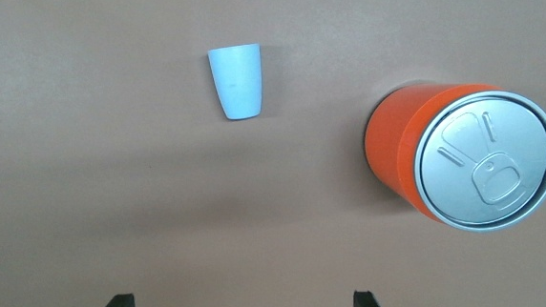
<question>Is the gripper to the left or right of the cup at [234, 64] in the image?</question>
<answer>right</answer>
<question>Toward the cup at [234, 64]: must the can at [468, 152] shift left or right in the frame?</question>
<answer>left</answer>
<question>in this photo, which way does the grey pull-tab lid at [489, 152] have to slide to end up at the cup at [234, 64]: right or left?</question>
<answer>left</answer>
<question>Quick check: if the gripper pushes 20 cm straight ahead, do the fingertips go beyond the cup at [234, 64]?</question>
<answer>no</answer>
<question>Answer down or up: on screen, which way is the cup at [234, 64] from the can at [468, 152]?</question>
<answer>up</answer>
